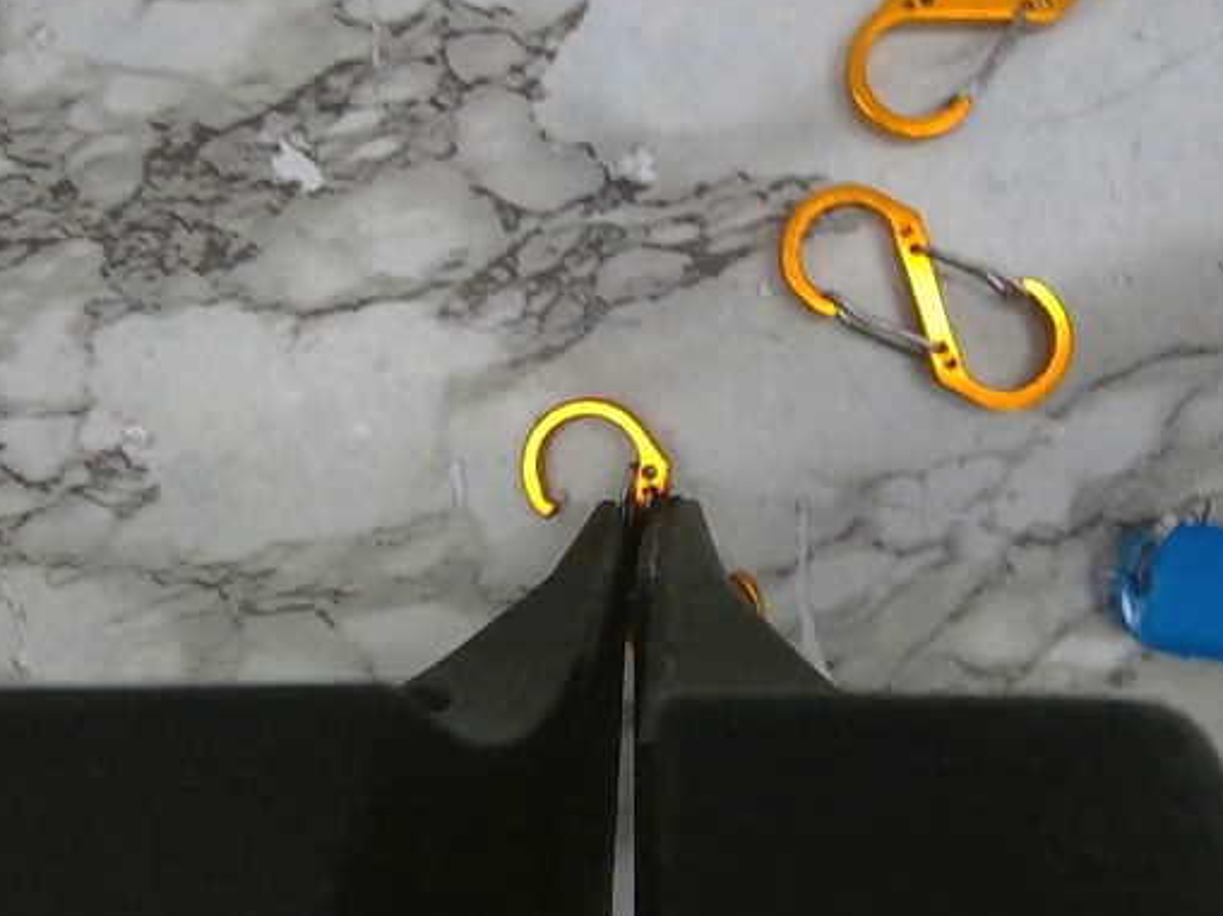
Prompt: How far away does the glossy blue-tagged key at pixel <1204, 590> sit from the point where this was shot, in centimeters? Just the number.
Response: 15.2

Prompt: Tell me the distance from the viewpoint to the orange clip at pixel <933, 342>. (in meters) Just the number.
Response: 0.152

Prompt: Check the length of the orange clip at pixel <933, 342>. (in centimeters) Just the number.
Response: 5.1

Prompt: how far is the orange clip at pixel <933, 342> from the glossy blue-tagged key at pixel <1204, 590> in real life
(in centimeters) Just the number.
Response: 6.0

